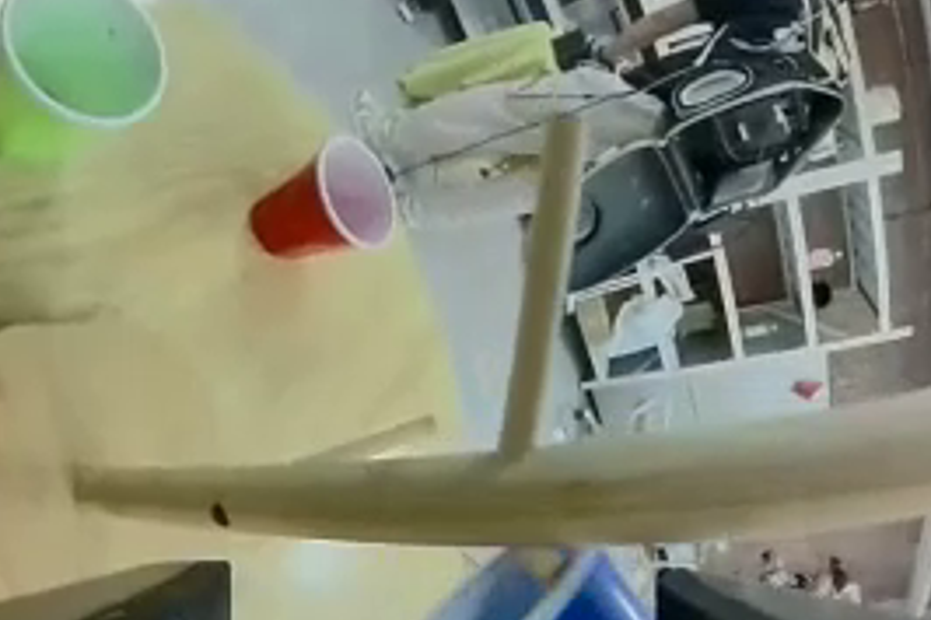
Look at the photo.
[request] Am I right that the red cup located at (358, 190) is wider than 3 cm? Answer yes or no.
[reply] Yes.
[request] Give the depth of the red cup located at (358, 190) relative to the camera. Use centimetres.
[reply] 35.5 cm.
